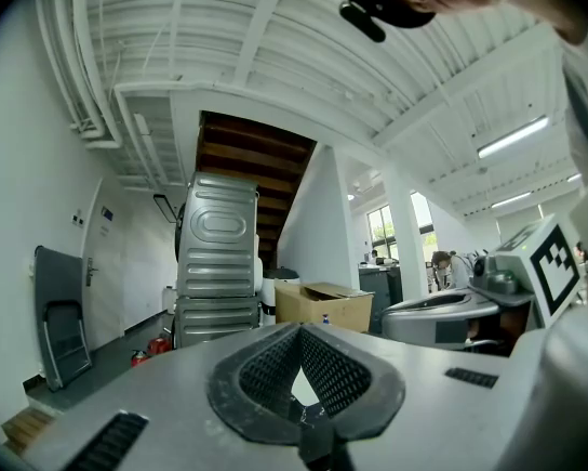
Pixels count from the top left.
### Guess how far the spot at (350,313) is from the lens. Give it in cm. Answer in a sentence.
The distance from the camera to the spot at (350,313) is 92.5 centimeters.

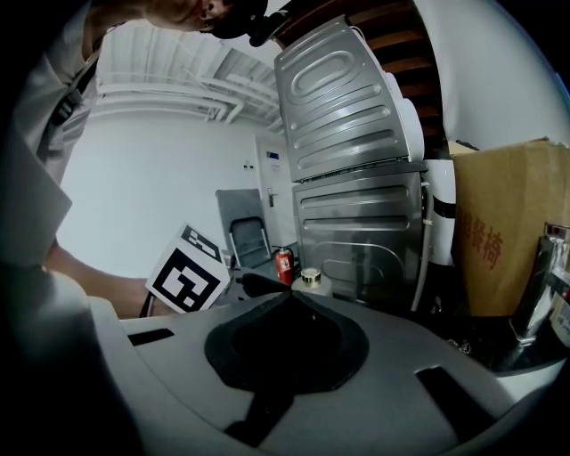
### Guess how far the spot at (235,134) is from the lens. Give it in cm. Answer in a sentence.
The distance from the camera to the spot at (235,134) is 177.8 centimeters.

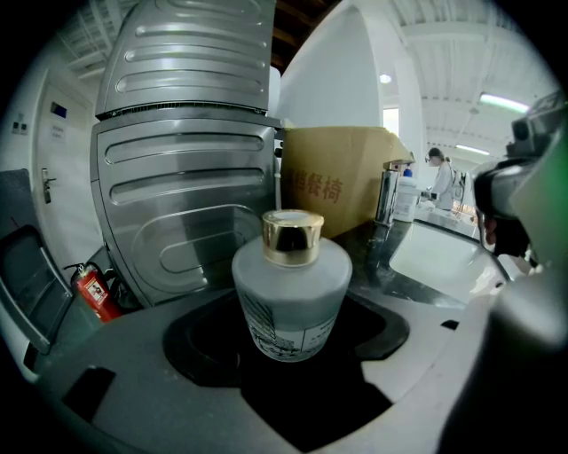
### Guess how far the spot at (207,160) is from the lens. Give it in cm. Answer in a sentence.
The distance from the camera to the spot at (207,160) is 28.3 centimeters.

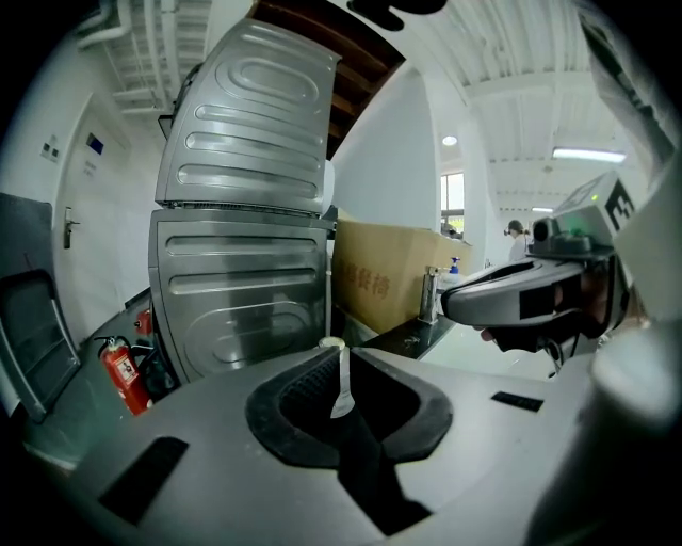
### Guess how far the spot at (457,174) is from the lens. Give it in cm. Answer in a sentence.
The distance from the camera to the spot at (457,174) is 482.2 centimeters.

